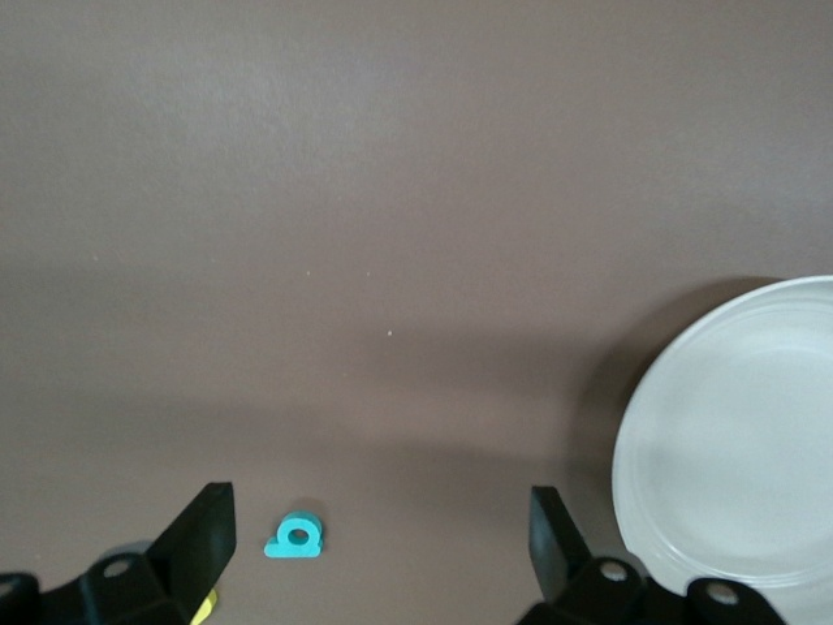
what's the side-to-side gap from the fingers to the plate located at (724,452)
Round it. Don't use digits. right by eighteen centimetres
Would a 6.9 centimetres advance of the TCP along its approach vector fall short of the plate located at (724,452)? yes
